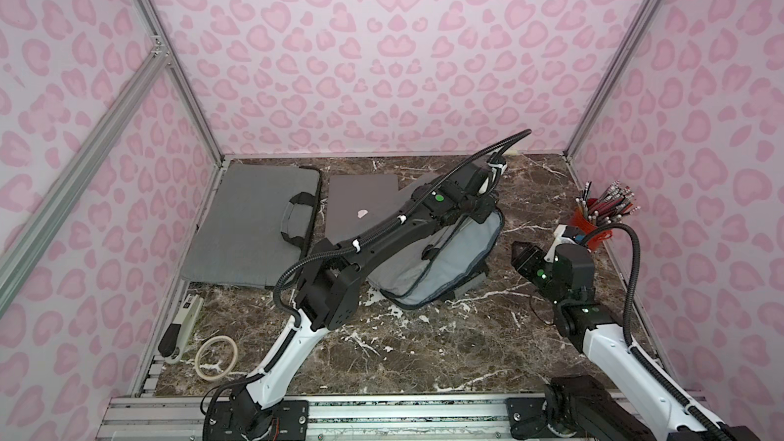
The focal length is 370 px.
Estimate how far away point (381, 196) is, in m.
1.13
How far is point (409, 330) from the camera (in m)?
0.87
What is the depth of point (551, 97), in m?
1.11
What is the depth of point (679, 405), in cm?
45.0
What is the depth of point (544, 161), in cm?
121.5
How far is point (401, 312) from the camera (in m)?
0.90
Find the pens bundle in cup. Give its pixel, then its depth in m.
(605, 208), 0.922 m
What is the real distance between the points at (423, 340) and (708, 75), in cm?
82.9
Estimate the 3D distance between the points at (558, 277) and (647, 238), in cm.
45.6
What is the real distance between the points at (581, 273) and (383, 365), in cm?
46.0
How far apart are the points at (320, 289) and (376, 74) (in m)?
0.68
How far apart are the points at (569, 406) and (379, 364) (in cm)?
37.4
